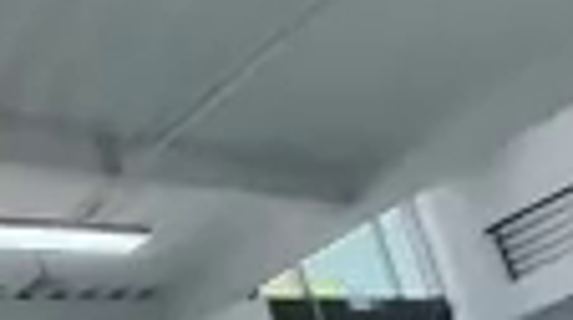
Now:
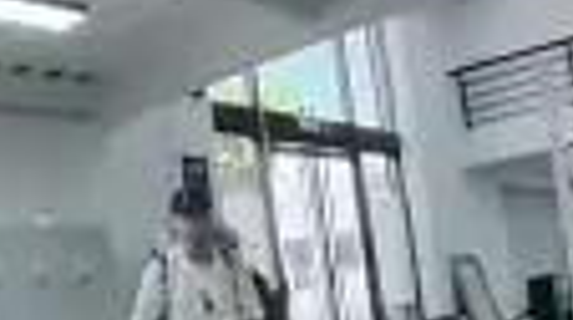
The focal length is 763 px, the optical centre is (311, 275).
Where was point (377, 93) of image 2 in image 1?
[421, 264]
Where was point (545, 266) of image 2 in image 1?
out of view
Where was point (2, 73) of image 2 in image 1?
[72, 300]
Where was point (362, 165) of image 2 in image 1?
out of view
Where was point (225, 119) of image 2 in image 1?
[282, 312]
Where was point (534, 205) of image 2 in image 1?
out of view
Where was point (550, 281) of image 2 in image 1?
out of view
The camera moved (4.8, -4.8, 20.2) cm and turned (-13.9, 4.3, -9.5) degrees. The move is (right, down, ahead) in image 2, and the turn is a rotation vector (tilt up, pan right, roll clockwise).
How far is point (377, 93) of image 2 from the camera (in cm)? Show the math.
Match in image 1: (421, 264)
Lens distortion: small
Corrected for the turn = (421, 264) rotated by (13.9, -4.3, 9.5) degrees = (381, 90)
Parallax in x = 381 − 377 = 4 px, too small to triangulate
Estimated depth ≈ 601.3 cm
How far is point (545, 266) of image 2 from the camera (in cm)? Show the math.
Match in image 1: out of view, so can't triangulate
Estimated depth ≈ 671.3 cm
